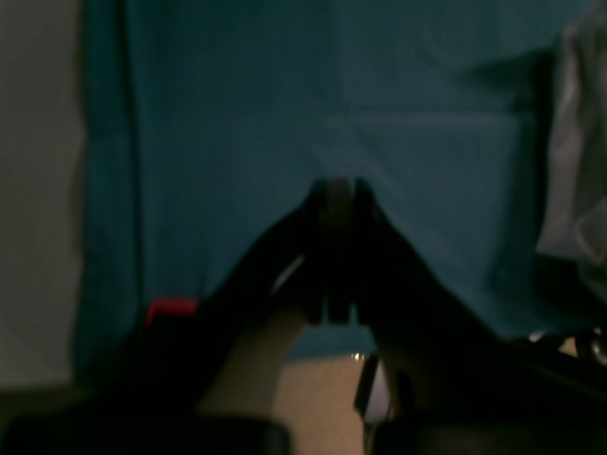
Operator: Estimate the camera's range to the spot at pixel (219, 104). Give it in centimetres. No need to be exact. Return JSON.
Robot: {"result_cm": 25}
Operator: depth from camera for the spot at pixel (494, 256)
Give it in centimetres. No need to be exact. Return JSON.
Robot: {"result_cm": 24}
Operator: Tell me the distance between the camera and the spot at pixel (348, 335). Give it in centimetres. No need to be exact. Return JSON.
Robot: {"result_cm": 24}
